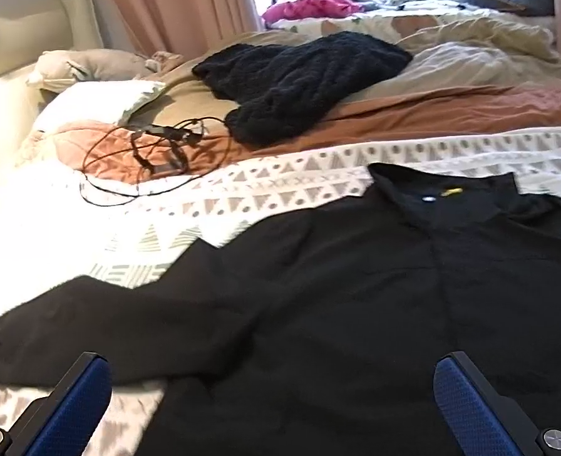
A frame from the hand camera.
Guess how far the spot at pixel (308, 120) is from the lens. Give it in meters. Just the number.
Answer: 0.778
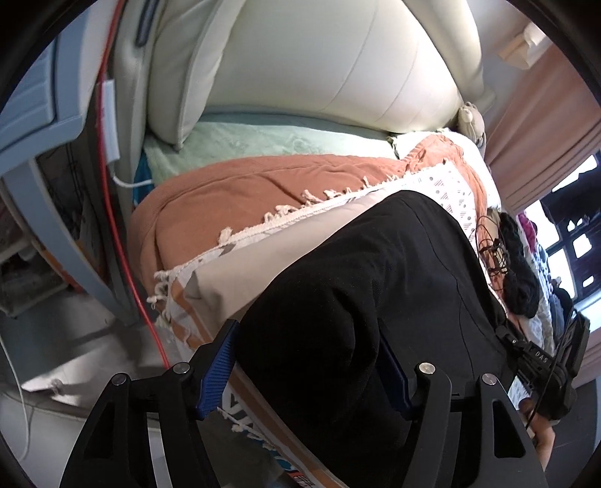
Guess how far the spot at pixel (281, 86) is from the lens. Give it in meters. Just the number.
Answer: 0.285
